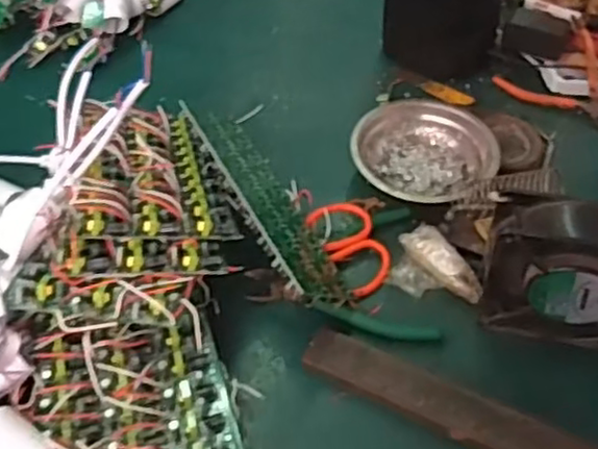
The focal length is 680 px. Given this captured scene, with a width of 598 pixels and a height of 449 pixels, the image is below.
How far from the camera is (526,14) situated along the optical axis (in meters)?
0.708

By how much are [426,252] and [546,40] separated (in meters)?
0.319

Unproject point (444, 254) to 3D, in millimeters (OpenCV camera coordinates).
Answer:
(115, 21, 540)

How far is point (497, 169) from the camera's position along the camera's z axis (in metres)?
0.583

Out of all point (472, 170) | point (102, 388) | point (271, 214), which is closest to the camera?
point (102, 388)

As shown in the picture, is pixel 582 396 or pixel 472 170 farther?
pixel 472 170

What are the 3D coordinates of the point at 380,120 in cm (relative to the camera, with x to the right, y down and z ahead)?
(7.8, -9.9, 63.2)

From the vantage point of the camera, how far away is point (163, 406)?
466 mm

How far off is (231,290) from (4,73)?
0.380 metres

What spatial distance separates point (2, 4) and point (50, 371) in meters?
0.451

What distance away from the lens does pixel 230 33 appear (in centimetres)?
79.1

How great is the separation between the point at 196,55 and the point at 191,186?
285mm

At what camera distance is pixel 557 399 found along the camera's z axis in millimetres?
505

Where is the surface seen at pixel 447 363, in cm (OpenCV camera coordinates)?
(11.1, 9.8, 52.3)

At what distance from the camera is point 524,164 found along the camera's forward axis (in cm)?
61.8

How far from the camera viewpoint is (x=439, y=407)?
0.477 metres

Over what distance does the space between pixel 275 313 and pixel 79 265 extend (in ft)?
0.509

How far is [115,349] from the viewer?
1.593 ft

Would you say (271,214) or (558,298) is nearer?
(558,298)

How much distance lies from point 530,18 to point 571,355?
0.374 metres

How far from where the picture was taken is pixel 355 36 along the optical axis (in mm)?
799

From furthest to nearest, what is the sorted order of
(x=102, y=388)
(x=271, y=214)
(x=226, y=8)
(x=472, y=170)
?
(x=226, y=8)
(x=472, y=170)
(x=271, y=214)
(x=102, y=388)
